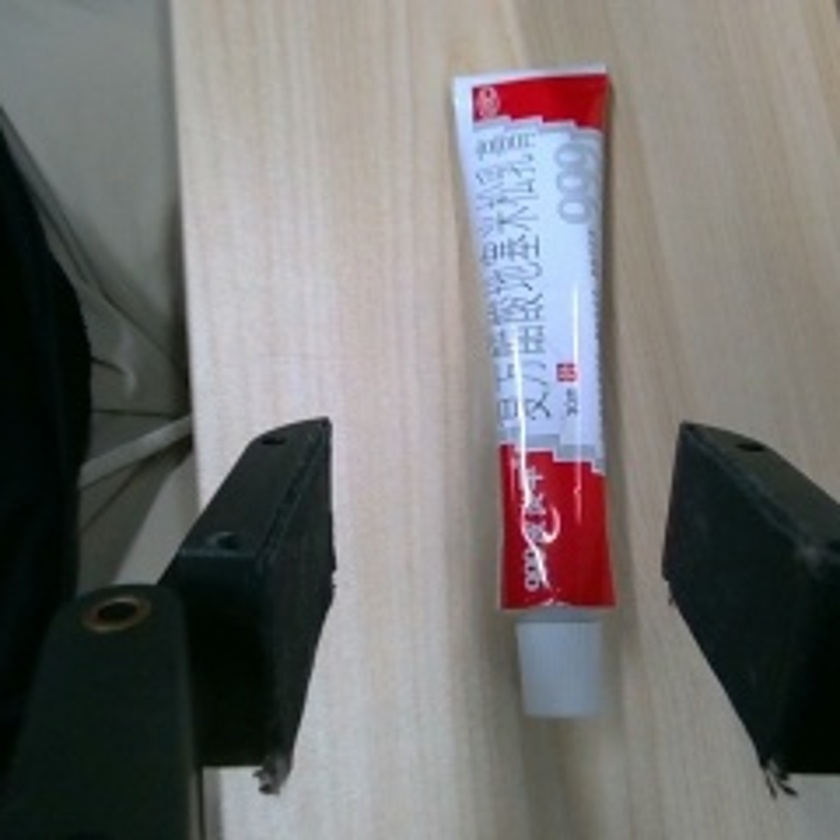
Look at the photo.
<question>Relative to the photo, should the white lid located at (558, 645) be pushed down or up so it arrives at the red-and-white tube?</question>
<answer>up</answer>
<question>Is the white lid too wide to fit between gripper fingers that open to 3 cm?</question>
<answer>no</answer>
